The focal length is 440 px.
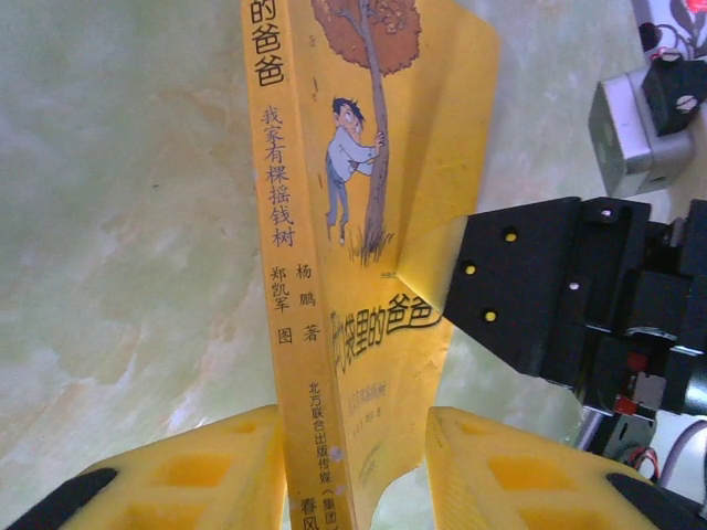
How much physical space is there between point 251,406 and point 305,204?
0.11 metres

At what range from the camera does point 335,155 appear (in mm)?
148

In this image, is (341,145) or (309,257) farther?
(341,145)

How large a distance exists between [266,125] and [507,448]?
7.4 centimetres

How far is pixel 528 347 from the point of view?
136 millimetres

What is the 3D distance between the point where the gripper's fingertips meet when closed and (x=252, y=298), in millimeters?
81

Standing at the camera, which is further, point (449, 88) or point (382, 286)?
point (449, 88)

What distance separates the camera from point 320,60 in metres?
0.14

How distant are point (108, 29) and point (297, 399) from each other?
0.13 meters

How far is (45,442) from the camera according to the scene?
13.0 cm

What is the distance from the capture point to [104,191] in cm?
13.4

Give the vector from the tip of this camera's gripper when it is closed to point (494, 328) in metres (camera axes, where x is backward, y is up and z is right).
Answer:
(-0.046, 0.009, 0.045)

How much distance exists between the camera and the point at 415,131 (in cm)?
18.6

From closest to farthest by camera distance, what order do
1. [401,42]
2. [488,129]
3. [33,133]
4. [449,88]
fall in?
[33,133]
[401,42]
[449,88]
[488,129]

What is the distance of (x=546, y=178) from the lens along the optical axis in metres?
0.27

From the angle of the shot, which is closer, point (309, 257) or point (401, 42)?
point (309, 257)

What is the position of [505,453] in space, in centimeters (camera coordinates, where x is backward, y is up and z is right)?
(-7.1, -3.1, 2.5)

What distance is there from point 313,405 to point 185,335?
0.09m

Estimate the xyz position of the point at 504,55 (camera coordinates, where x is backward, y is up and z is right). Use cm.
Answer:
(-23.8, 11.5, 8.3)

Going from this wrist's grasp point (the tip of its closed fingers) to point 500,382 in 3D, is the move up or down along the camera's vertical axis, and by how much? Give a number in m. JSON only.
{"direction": "down", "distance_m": 0.041}

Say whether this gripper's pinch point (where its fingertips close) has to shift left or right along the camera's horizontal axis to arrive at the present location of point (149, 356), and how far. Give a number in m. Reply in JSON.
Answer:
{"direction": "left", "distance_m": 0.070}

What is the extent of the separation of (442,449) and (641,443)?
1.271 feet

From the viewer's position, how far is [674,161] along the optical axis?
15.3 cm

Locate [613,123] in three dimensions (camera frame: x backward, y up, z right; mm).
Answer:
(-159, 52, 96)

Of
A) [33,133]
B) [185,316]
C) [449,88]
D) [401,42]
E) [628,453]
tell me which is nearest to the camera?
[33,133]

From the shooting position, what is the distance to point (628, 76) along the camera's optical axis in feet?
0.52

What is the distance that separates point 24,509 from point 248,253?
103 millimetres
